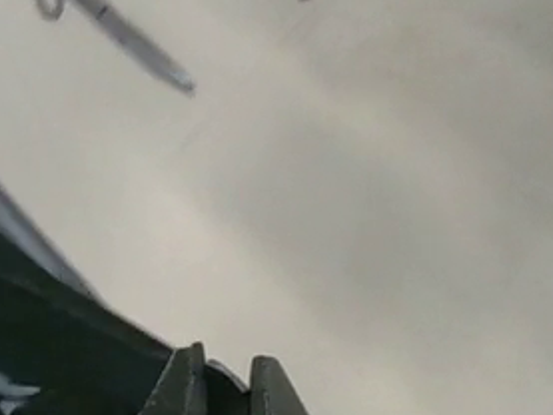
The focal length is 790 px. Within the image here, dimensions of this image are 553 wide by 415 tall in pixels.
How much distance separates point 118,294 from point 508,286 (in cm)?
26.9

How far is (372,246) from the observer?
0.273 m

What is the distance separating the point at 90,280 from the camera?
474 mm

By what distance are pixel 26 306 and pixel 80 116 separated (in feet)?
0.903

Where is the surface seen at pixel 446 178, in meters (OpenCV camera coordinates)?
(0.051, -0.008, 0.240)

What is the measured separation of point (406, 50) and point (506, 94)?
3.6 cm

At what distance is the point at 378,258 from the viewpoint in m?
0.273

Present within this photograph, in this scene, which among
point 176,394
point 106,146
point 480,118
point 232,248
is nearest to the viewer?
point 176,394

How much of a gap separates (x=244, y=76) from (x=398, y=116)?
0.075 m

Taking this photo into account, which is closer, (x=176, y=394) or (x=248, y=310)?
(x=176, y=394)

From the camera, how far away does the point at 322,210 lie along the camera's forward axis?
0.948ft

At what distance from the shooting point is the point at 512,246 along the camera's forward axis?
229 millimetres

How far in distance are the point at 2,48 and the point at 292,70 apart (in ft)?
0.841

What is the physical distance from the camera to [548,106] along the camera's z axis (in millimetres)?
208

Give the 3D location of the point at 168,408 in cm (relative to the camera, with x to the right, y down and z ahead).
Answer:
(-1.5, 2.9, 10.9)

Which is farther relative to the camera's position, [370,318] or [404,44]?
[370,318]

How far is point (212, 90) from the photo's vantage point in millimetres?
319

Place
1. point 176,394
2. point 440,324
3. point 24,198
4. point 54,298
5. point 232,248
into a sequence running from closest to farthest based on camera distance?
1. point 176,394
2. point 54,298
3. point 440,324
4. point 232,248
5. point 24,198

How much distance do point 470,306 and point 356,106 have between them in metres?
0.074

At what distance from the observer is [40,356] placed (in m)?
0.169

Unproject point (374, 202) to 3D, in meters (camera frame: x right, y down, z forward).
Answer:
(0.033, -0.001, 0.267)

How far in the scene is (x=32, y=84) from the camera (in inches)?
17.72

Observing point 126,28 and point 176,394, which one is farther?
point 126,28
